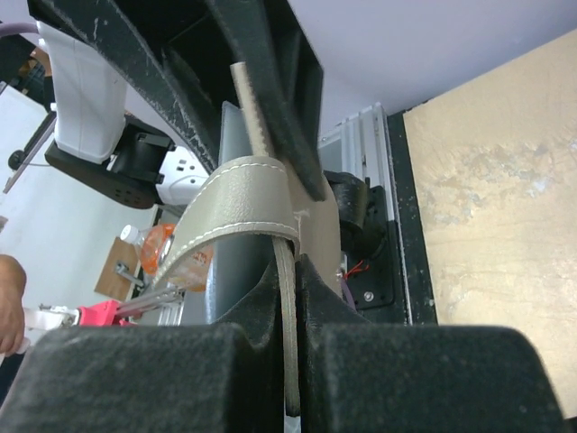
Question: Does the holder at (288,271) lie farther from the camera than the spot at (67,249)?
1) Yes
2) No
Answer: 2

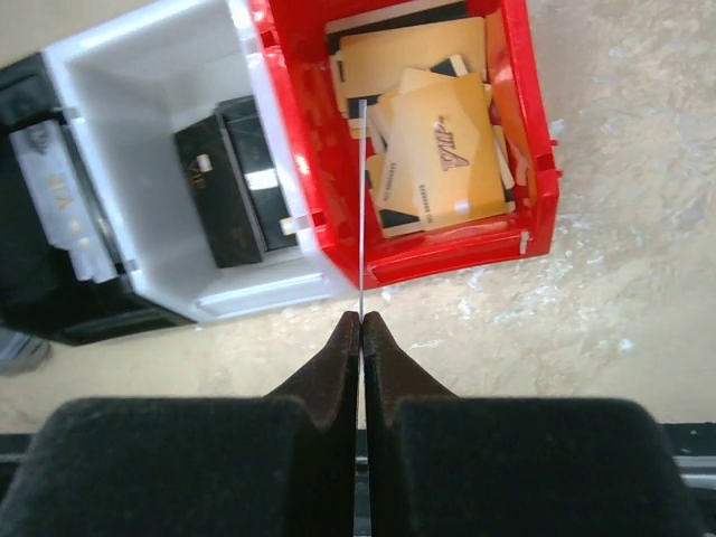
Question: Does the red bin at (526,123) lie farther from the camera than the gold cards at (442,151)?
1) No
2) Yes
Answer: 1

